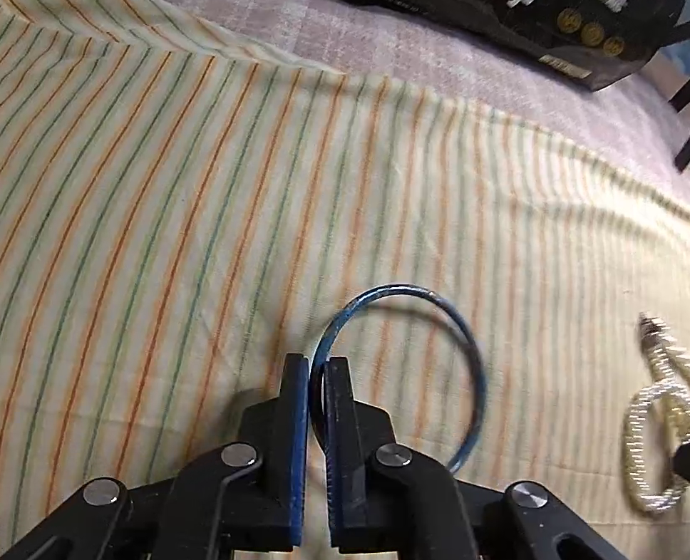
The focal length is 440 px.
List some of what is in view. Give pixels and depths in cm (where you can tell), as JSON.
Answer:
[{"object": "thin blue bangle", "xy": [461, 335]}, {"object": "striped yellow cloth", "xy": [62, 207], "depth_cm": 11.9}, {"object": "necklace", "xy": [661, 421]}]

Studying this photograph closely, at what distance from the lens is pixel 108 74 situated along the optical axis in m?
0.14

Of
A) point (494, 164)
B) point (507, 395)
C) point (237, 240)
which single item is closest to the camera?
point (237, 240)

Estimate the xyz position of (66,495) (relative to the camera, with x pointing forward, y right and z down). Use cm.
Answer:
(9.7, -7.8, 6.4)

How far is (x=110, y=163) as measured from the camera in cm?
12.9

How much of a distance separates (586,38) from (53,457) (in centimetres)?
33.8

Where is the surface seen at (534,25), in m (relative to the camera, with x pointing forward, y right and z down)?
(0.216, 0.118, -0.151)

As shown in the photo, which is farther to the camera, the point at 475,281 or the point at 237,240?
the point at 475,281

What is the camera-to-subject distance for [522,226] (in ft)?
0.61

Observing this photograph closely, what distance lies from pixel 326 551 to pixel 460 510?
2.94 inches

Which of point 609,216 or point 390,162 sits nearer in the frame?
point 390,162

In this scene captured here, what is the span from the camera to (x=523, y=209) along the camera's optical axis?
189mm

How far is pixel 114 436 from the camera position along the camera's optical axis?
0.11 metres

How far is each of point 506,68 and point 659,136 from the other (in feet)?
0.62

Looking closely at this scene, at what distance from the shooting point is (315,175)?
15.6cm

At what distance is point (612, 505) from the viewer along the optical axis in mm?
162

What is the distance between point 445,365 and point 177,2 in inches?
7.71

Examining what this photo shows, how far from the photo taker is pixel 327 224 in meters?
0.15
